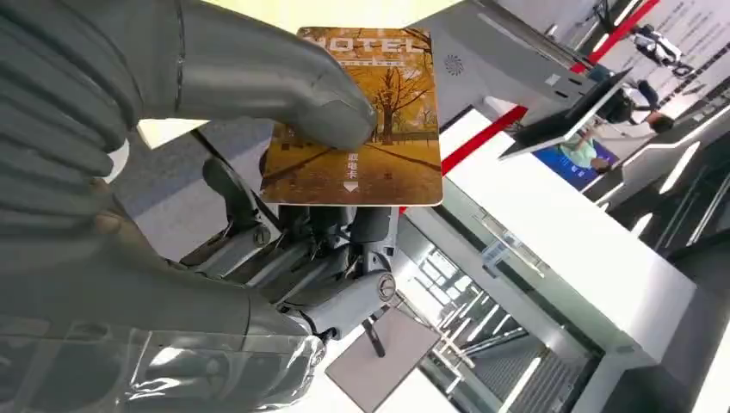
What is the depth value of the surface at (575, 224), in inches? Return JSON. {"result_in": 135.0}
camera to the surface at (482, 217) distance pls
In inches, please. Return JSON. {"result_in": 136.6}
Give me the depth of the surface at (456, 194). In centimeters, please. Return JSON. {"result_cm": 356.3}
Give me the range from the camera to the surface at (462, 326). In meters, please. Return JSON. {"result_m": 4.087}
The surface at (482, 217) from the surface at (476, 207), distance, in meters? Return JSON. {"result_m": 0.108}
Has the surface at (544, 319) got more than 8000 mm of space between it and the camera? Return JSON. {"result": false}
